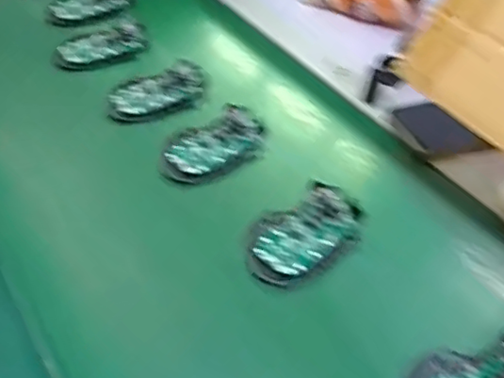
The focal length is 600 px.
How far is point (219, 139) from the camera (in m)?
0.597
